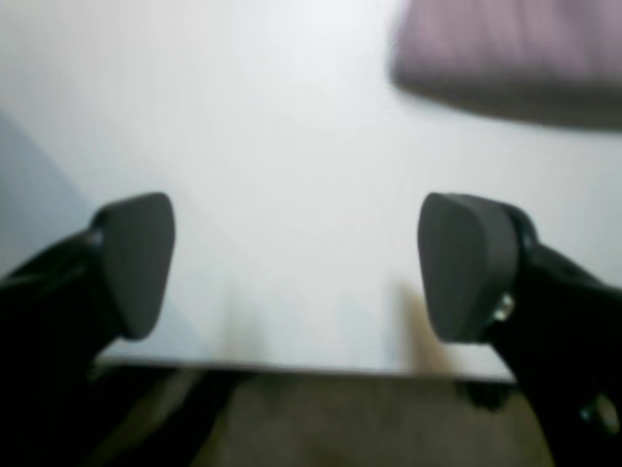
Query: which one is more distant the t-shirt at (552, 59) or the spot at pixel (279, 189)
A. the spot at pixel (279, 189)
B. the t-shirt at (552, 59)
Result: A
Query: Could you work out the distance between the t-shirt at (552, 59) and the spot at pixel (115, 185)?
A. 41.4 cm
B. 25.1 cm
C. 68.4 cm
Result: B
Query: Depth difference? the spot at pixel (46, 19) vs. the spot at pixel (522, 127).
A. 3.2 cm
B. 1.9 cm
Result: A
Query: Using depth, how far is the spot at pixel (393, 23) from the spot at pixel (46, 19)?
A. 21.1 cm
B. 13.7 cm
Result: A
Query: depth of the spot at pixel (110, 122)
A. 15.4 cm
B. 31.2 cm
C. 21.9 cm
Result: C
Query: Depth to the spot at pixel (115, 185), please.
A. 10.8 cm
B. 22.5 cm
C. 5.2 cm
D. 2.5 cm
Result: B
